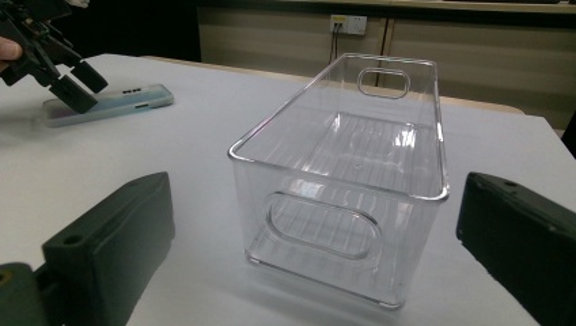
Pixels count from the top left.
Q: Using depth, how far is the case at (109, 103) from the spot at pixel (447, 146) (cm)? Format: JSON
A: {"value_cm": 40.3}
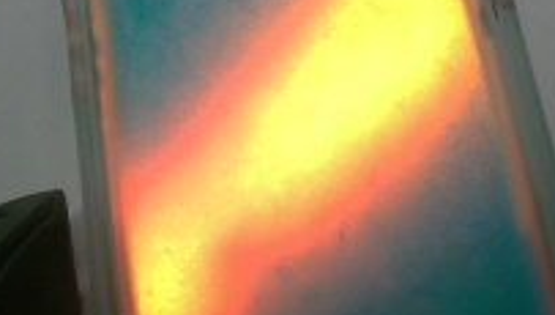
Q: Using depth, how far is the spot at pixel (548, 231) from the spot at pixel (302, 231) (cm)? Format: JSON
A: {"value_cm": 3.7}
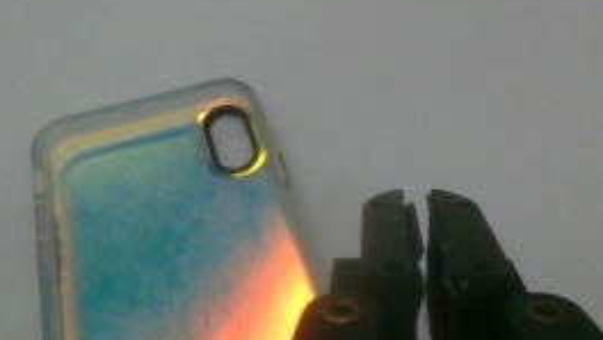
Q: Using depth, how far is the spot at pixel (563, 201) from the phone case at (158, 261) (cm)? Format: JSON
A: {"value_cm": 13.4}
